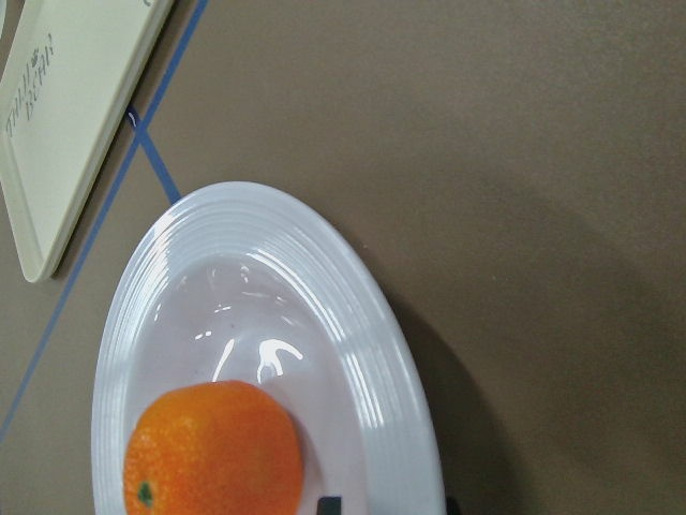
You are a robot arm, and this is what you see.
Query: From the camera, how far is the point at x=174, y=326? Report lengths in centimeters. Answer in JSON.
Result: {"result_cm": 23.6}
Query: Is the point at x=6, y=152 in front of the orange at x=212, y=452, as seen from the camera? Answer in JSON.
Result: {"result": false}
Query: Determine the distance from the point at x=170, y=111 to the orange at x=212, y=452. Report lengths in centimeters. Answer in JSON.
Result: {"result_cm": 22.1}
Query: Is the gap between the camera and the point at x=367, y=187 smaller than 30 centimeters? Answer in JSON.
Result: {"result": true}
